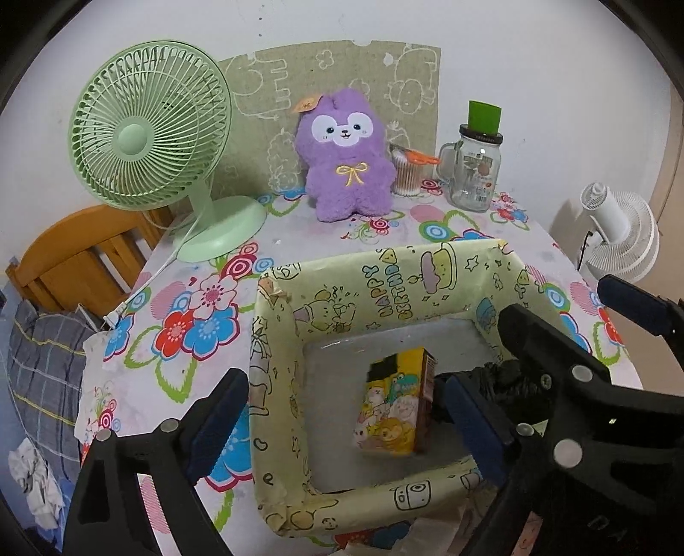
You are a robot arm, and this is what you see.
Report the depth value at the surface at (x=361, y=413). about 0.171 m
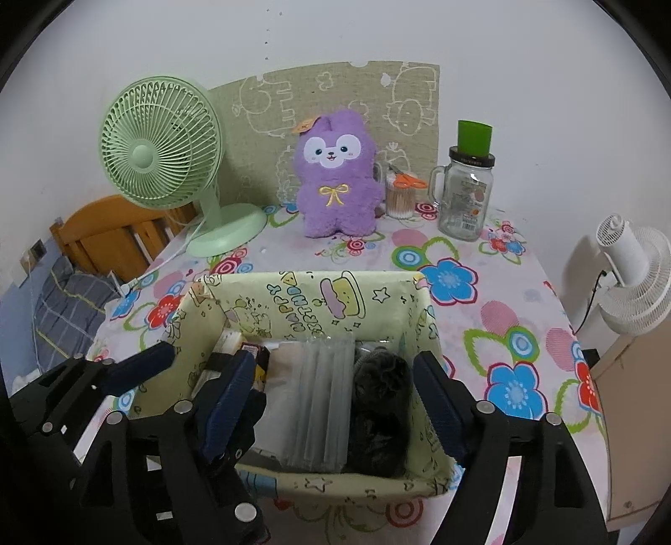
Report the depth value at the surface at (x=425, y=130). about 0.385 m
